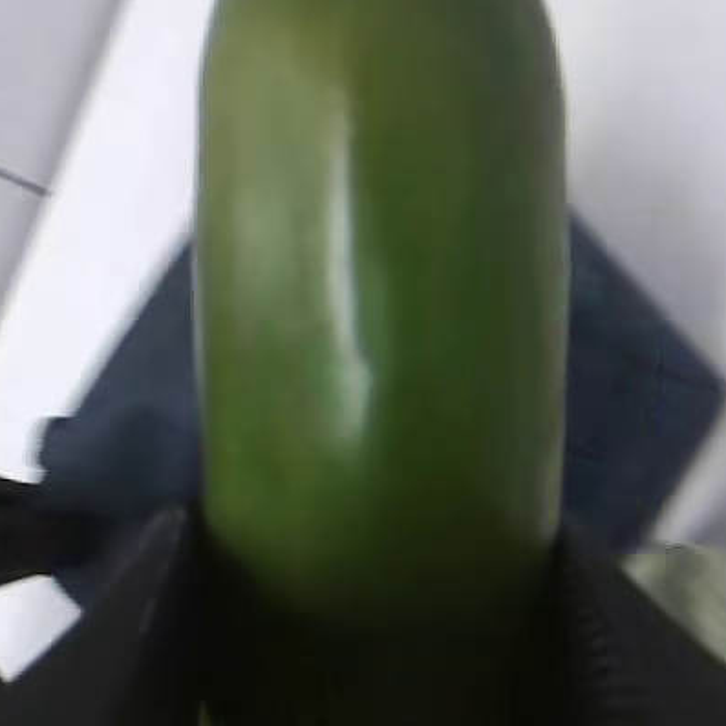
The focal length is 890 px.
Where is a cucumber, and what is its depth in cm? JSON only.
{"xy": [383, 262], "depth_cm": 8.2}
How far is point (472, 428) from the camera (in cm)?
8.7
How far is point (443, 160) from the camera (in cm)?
8.2
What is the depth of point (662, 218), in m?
0.399
